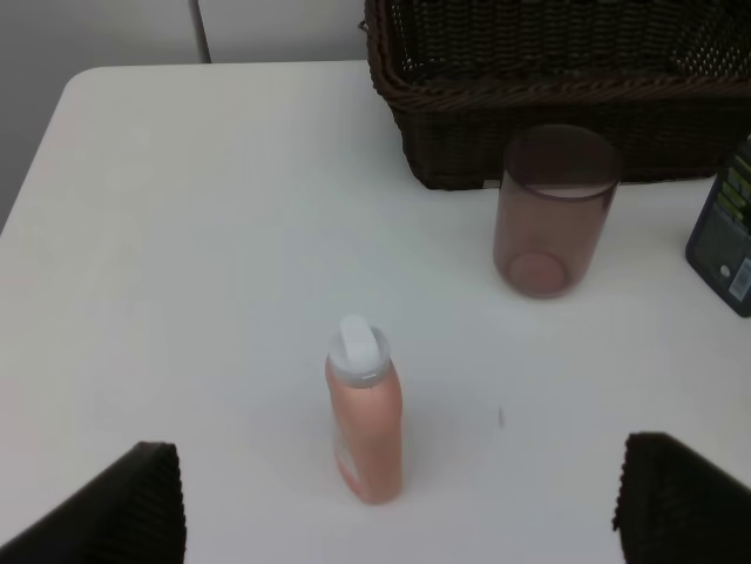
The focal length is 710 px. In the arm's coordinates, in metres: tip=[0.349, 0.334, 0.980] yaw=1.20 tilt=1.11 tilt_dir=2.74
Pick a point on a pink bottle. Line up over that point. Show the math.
Pink bottle: at (366, 424)
Spot straight below the gripper: below the image
Error right in the image ≈ 0.002 m
Error up in the image ≈ 0.103 m
Image right, in the arm's axes = (cos(yaw), sin(yaw)) = (cos(1.20), sin(1.20)) = (0.362, 0.932)
Image up, in the arm's axes = (-sin(yaw), cos(yaw)) = (-0.932, 0.362)
Move = error right · image right + error up · image up = 0.002 · (0.362, 0.932) + 0.103 · (-0.932, 0.362) = (-0.095, 0.039) m
New position = tip + move = (0.349, 0.334) + (-0.095, 0.039) = (0.254, 0.373) m
Length of the move = √((-0.095)² + 0.039²) = 0.103 m
Lined up to begin with (within 0.02 m)? 0.103 ≥ 0.02, so no
